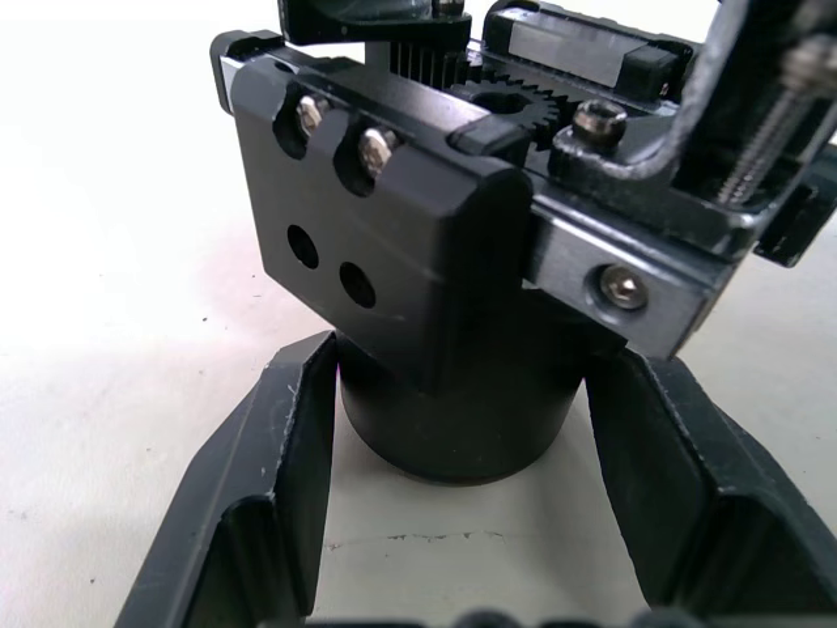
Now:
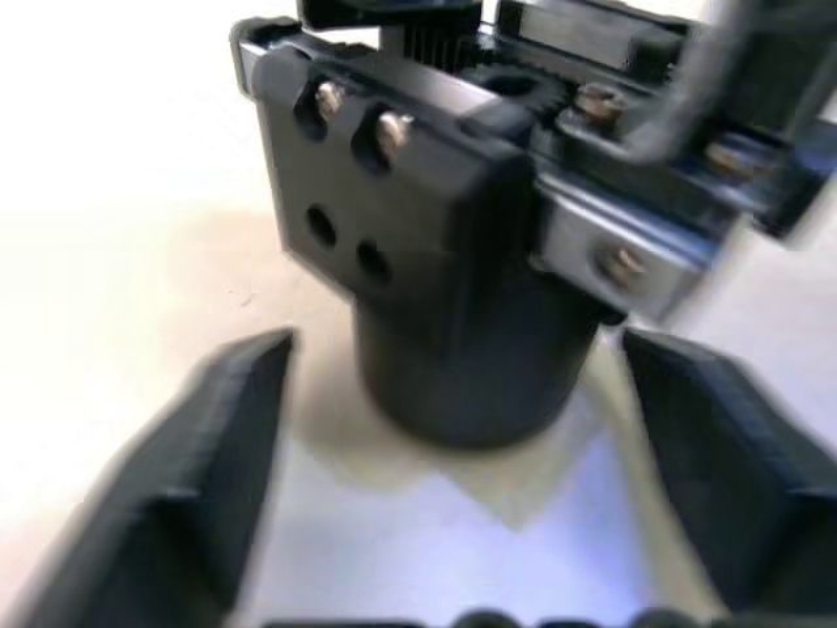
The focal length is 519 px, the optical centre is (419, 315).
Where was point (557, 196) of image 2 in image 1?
[555, 218]
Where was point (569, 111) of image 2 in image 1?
[568, 130]
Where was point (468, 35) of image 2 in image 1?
[456, 52]
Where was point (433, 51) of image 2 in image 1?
[420, 67]
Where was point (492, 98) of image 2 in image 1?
[483, 116]
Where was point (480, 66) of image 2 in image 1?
[469, 82]
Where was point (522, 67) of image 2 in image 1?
[513, 84]
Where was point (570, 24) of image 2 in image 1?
[563, 40]
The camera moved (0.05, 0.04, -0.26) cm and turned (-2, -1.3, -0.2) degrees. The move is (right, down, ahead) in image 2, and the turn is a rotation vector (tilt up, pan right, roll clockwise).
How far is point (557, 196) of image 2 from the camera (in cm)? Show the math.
Same point in image 1: (555, 218)
Lens distortion: small
Without the rotation = (555, 218) rotated by (2, 1.3, 0.2) degrees = (569, 199)
Shift in x = 569 - 557 = 12 px
Pixels from centre = 569 - 419 = 150 px
Depth = (focal length * move right - pixels from centre * move ahead) / shift = (519 * 0.05 - 150 * (-0.26)) / 12 = (25.95 - (-39)) / 12 = 64.95 / 12 = 5.4 cm
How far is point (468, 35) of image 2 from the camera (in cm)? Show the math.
Same point in image 1: (456, 52)
Lens distortion: small
Without the rotation = (456, 52) rotated by (2, 1.3, 0.2) degrees = (470, 28)
Shift in y = 28 - 35 = -7 px, too small to triangulate
Depth: about 8.1 cm
